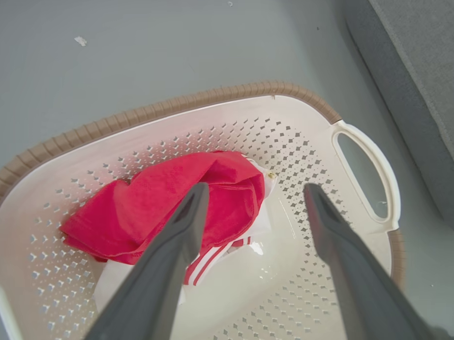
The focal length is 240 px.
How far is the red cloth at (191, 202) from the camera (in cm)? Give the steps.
Actual size ≈ 17.3 cm
Endpoints: (62, 230), (264, 187)
Apparent size = √((264 − 62)² + (230 − 187)²) = 207 px
Depth = focal length × actual size / apparent size = 240 × 17.3 / 207 = 20.1 cm
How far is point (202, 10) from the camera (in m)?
0.39
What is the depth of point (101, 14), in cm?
32.2
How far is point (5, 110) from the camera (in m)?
0.25
